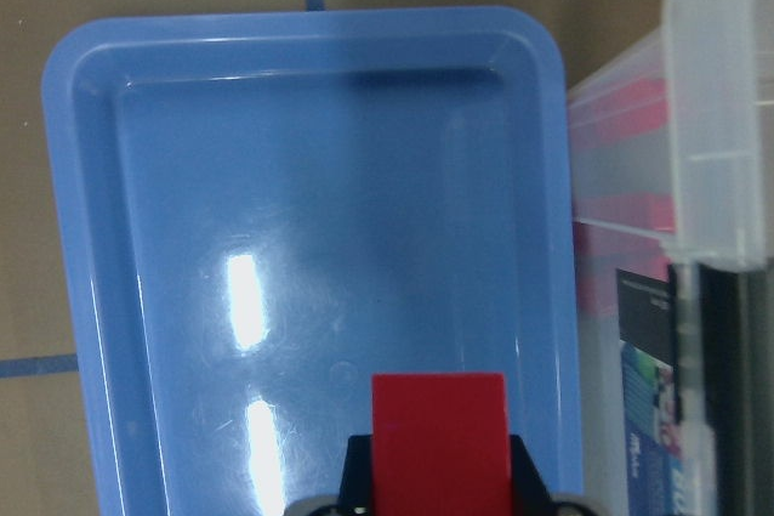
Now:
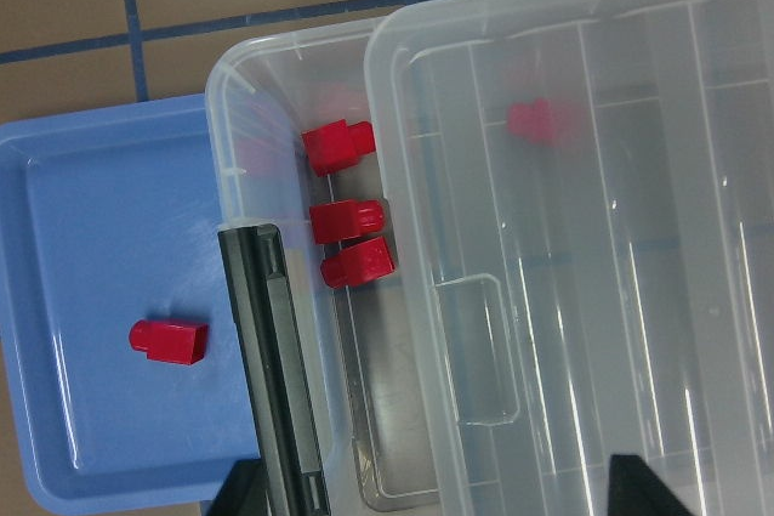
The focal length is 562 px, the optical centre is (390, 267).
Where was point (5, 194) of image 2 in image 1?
[89, 140]
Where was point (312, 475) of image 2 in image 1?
out of view
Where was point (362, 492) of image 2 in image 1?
out of view
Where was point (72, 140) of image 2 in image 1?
[208, 60]
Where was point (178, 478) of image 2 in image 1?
out of view
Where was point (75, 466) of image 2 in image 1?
out of view
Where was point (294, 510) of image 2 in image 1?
out of view
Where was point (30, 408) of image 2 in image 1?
[124, 485]
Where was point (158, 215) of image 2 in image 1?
[329, 190]
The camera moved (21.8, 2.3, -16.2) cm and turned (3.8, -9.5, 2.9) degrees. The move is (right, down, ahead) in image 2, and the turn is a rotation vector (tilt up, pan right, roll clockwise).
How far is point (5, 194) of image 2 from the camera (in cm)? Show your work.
Same point in image 1: (89, 140)
Lens distortion: small
Corrected for the turn = (89, 140) rotated by (-3.8, 9.5, -2.9) degrees = (198, 198)
Shift in x = 198 - 5 = 193 px
Pixels from centre = 198 - 390 = -192 px
Depth = (focal length × move right - pixels from centre × move ahead) / shift = (562 × 21.8 - (-192) × (-16.2)) / 193 = (12251.6 - 3110.4) / 193 = 9141.2 / 193 = 47.4 cm
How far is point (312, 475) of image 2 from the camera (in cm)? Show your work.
Same point in image 1: out of view, so can't triangulate
Estimated depth ≈ 32.1 cm
